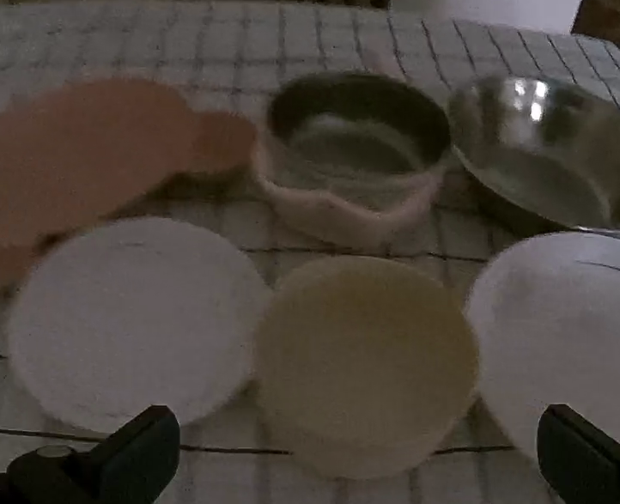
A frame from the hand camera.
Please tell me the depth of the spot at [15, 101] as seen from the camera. 20in
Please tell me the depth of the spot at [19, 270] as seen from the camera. 14in
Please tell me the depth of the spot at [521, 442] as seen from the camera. 13in
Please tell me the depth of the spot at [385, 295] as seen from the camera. 13in
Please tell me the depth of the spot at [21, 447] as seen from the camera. 12in
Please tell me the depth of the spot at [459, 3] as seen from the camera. 52in
